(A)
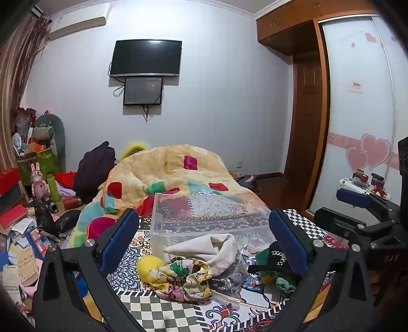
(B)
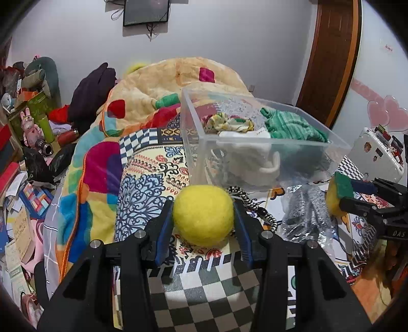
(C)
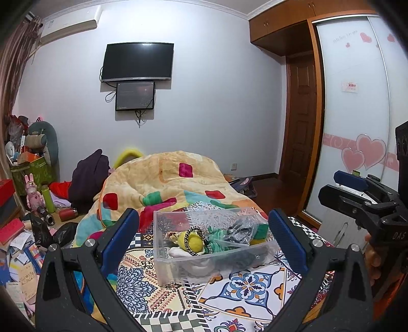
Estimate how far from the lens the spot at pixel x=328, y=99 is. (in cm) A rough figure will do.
95
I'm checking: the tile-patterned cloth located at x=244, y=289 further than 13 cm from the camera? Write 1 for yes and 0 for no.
1
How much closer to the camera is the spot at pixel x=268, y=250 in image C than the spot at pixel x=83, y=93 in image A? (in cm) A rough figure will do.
91
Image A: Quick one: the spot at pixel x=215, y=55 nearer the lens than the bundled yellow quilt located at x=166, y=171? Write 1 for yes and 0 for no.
0
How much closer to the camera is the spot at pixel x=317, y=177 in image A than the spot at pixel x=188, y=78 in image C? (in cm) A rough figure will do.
37
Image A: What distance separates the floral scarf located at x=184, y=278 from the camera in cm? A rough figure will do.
18
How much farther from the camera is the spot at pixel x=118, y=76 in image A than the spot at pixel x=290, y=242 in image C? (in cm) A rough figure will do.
117
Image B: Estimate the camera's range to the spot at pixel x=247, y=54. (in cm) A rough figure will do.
141
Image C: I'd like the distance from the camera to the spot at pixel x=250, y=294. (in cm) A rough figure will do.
20
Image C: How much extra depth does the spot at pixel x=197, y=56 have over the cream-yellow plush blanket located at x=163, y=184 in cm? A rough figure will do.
68
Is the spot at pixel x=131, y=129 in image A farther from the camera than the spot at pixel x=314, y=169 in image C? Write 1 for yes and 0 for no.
1
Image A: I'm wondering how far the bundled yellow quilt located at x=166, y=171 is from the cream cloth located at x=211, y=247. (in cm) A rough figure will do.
68
